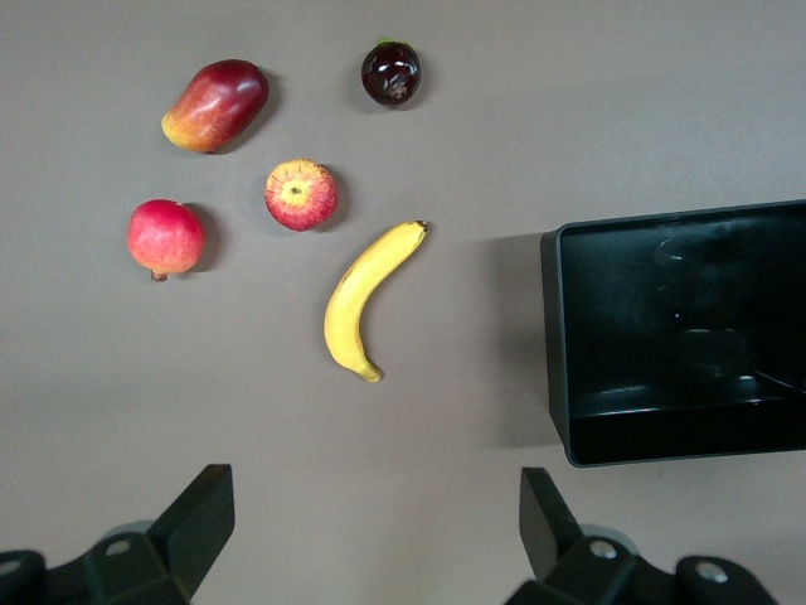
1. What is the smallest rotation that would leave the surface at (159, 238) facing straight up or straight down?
13°.
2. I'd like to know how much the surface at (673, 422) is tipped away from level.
88°.
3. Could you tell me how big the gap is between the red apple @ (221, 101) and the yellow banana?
179 millimetres.
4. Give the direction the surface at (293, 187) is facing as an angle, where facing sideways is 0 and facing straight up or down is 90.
84°.
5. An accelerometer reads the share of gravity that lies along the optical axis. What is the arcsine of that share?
81°.
